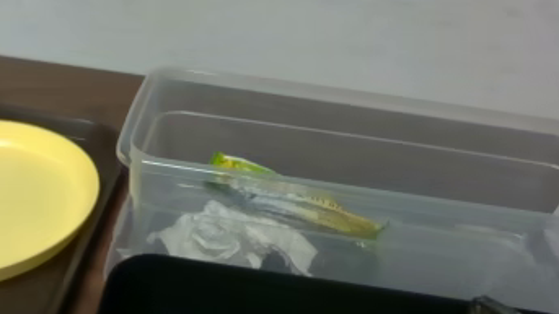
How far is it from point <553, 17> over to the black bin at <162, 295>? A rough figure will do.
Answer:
50 cm
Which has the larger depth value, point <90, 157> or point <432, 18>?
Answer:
point <432, 18>
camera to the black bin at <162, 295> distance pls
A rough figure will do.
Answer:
30 cm
